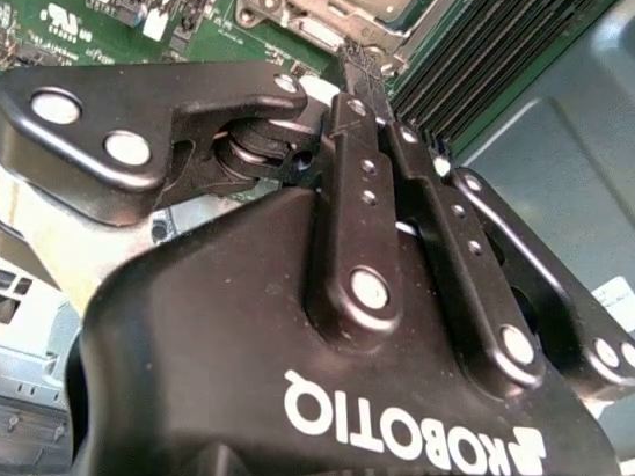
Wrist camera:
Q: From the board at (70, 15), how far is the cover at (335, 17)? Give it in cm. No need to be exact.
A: 11 centimeters.
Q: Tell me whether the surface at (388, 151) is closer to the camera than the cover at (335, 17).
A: Yes.
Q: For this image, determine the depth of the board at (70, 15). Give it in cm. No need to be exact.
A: 18 centimeters.
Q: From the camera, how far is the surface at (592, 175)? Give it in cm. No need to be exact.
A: 16 centimeters.
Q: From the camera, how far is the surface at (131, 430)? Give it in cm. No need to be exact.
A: 5 centimeters.
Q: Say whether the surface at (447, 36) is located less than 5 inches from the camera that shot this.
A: No.
